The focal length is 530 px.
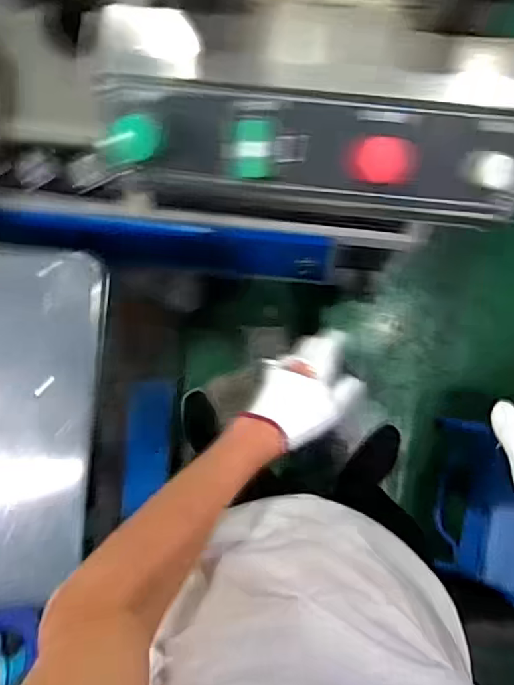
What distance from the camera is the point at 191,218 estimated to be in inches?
34.81

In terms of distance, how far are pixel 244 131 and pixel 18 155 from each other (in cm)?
46.1

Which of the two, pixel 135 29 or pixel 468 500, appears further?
pixel 468 500

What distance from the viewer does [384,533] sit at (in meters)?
0.543

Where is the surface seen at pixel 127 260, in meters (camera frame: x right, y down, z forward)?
(-0.296, -0.188, 1.257)

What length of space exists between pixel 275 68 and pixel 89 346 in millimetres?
459

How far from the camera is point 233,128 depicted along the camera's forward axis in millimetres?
509

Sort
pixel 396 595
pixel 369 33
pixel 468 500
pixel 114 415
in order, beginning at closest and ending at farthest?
pixel 396 595 → pixel 369 33 → pixel 114 415 → pixel 468 500

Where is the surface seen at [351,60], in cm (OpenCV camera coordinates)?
(9.3, -27.4, 52.0)

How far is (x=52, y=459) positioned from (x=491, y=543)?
0.960m

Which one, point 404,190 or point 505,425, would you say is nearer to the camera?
point 505,425

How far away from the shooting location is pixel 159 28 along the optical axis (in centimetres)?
51.5

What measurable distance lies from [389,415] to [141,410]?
0.712m

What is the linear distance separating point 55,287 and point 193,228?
10.37 inches

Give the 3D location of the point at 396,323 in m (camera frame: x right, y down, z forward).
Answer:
(0.373, -0.049, 1.393)

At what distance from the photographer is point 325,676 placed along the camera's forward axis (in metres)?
0.317

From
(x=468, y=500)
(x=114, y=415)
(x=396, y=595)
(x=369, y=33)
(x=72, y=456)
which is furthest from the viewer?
(x=468, y=500)

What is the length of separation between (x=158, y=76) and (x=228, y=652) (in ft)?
1.659

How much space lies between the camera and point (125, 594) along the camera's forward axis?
365mm

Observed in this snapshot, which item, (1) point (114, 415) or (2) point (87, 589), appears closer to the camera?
(2) point (87, 589)

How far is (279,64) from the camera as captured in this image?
1.740 ft

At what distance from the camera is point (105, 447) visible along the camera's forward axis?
1.022m

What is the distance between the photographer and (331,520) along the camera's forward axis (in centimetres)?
52.6
